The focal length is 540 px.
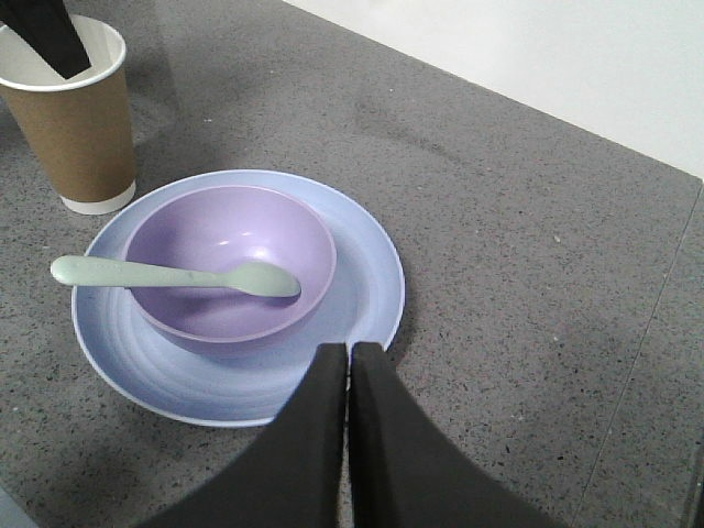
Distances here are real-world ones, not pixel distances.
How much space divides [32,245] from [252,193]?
0.559 feet

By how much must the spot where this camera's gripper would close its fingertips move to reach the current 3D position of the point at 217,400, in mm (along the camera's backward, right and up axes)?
(-205, -79, -63)

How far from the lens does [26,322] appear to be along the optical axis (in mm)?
360

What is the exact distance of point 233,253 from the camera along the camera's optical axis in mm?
416

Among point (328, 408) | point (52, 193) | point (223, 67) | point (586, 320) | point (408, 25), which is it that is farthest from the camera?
point (408, 25)

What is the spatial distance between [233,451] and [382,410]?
0.258 m

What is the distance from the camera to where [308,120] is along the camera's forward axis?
55.4 centimetres

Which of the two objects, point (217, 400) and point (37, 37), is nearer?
point (217, 400)

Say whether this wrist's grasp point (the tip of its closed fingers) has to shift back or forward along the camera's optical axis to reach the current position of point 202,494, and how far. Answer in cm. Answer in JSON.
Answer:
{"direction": "back", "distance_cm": 5.6}

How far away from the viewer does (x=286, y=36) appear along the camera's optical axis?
672mm

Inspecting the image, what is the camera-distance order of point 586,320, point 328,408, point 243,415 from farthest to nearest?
point 586,320 → point 243,415 → point 328,408

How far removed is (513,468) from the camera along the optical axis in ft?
1.072

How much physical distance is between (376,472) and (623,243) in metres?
0.469

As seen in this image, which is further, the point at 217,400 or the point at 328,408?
the point at 217,400

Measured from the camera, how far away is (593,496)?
32.0cm

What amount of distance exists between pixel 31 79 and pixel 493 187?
38.2cm

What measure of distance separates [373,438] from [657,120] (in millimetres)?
585

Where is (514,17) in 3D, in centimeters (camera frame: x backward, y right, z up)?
(-57.8, 17.1, 24.0)

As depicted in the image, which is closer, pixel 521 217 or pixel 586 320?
pixel 586 320

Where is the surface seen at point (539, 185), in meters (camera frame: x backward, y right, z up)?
(-0.522, 0.179, 0.057)

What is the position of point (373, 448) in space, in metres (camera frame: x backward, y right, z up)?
(-0.077, 0.003, -0.029)

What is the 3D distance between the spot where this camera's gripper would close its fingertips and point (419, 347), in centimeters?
26.6

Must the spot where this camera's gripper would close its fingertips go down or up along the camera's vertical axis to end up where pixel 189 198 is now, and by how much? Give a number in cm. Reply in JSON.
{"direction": "up", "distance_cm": 6.2}

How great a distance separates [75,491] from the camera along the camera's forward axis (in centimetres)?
29.2

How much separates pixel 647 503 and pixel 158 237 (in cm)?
34.4

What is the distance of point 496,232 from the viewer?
1.536 feet

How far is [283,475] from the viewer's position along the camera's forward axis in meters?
0.069
